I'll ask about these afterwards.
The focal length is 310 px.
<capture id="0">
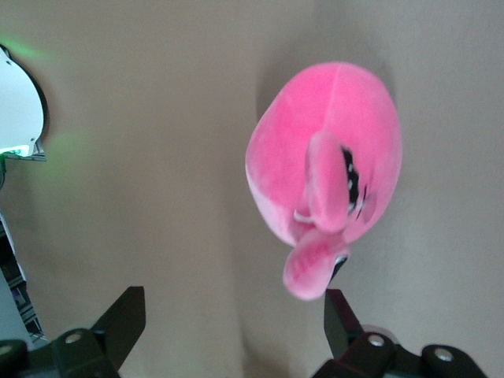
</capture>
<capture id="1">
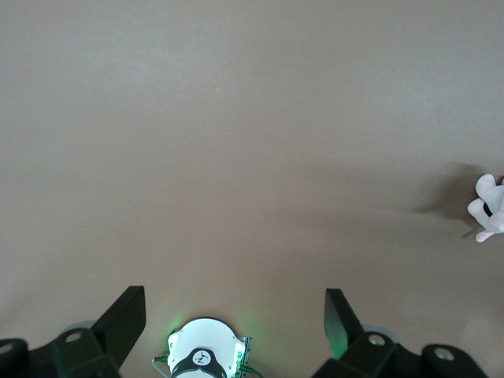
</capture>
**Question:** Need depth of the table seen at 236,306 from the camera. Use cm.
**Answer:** 70.7 cm

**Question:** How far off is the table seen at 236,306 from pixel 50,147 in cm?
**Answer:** 52.7 cm

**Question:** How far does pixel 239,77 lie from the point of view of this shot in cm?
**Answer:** 57.6 cm

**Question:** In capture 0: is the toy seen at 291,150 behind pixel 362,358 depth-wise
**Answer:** yep

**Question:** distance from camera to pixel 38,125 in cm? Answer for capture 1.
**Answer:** 60.8 cm

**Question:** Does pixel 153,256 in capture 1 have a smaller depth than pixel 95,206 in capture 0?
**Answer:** nope

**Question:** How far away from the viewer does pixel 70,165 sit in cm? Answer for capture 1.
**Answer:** 62.7 cm

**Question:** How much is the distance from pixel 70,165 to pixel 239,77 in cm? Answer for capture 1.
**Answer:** 39.1 cm

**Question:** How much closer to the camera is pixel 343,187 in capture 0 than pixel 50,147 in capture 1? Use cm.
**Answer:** 42.8 cm

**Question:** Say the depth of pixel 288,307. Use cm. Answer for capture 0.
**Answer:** 46.6 cm

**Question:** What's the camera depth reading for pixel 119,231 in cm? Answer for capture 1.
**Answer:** 66.4 cm

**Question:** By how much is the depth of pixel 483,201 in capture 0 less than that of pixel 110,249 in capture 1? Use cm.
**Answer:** 35.9 cm

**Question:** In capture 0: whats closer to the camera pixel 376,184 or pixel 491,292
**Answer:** pixel 376,184

